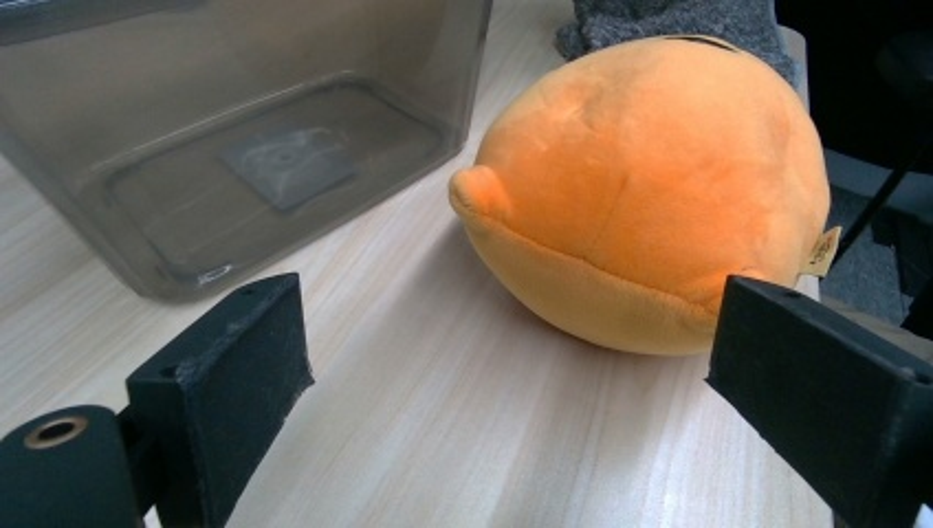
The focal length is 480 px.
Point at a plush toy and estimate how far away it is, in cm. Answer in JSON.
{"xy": [648, 185], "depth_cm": 14.2}
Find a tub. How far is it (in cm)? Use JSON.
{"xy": [243, 122], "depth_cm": 17.2}
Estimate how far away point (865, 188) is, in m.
1.255
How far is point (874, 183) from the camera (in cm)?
123.8
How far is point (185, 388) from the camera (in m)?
0.060
